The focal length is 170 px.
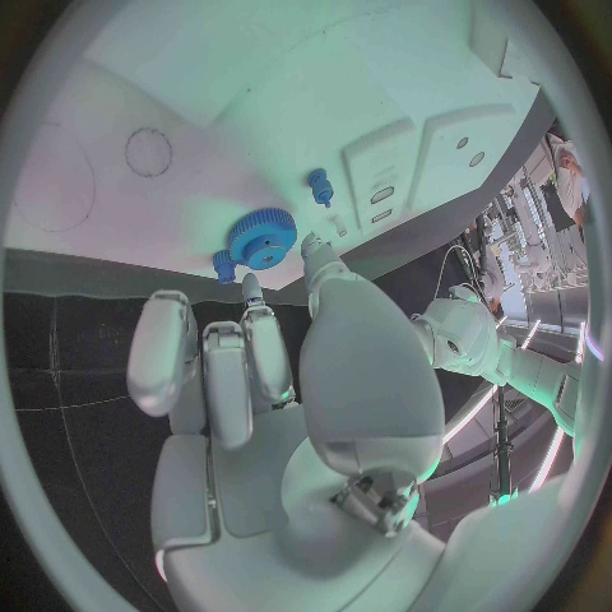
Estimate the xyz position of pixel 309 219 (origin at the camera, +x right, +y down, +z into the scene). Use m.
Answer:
(0.009, -0.063, 0.150)

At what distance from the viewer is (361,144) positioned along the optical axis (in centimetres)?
8.6

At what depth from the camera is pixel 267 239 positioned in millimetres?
125

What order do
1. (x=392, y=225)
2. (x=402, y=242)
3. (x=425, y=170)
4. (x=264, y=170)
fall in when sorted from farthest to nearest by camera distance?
(x=402, y=242), (x=392, y=225), (x=425, y=170), (x=264, y=170)

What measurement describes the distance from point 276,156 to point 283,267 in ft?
0.481

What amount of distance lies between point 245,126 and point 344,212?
0.386 ft

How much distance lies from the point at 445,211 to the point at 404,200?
14.6 cm

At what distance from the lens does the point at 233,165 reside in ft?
0.255

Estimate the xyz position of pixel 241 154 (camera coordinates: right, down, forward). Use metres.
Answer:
(-0.031, -0.064, 0.074)

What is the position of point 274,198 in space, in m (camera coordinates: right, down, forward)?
(-0.018, -0.061, 0.112)

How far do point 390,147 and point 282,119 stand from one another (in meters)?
0.076

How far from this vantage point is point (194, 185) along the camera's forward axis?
0.253 feet

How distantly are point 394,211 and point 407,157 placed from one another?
3.00 inches

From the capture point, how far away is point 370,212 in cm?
15.9

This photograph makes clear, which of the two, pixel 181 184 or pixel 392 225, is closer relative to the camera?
pixel 181 184

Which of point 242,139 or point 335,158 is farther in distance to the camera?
point 335,158

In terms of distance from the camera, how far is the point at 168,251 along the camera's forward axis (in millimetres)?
112

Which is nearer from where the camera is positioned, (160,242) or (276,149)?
(276,149)

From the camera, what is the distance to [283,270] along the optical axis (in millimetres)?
237

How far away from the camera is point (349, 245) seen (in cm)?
23.2

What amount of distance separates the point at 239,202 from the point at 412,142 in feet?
0.421

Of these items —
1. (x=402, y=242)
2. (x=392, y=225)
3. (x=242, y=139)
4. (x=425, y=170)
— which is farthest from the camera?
(x=402, y=242)

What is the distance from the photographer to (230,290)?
0.759 feet
